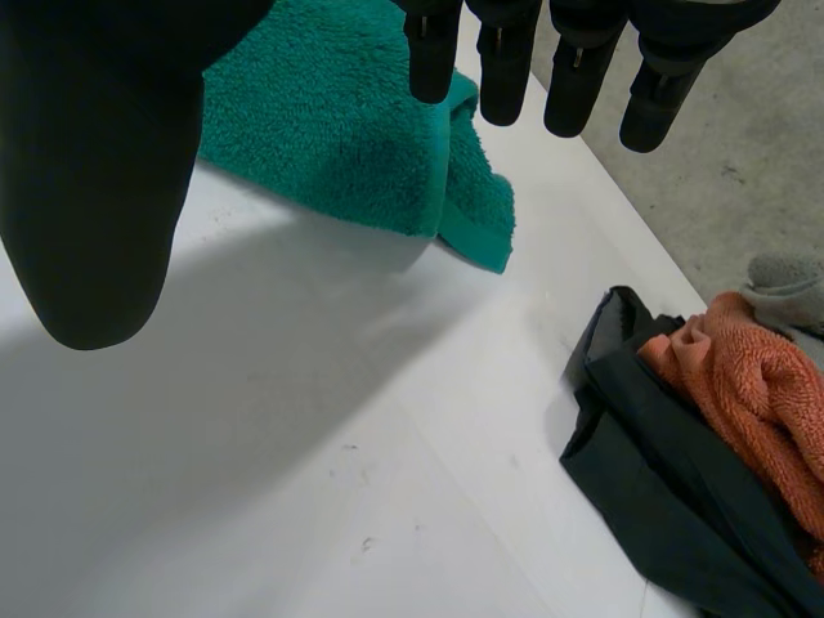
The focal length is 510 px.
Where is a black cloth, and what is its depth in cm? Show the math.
Position in the image: (688, 511)
Opposite edges: (602, 514), (727, 447)
Size in the image = √((727 − 602)² + (514 − 447)²) = 142 px
Real size ≈ 7.6 cm
Depth = focal length × real size ÷ size in the image = 510 × 7.6 ÷ 142 = 27.3 cm
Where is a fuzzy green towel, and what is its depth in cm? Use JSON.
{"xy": [313, 116], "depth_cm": 21.5}
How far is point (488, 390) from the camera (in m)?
0.262
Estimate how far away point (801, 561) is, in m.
0.256
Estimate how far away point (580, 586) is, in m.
0.234
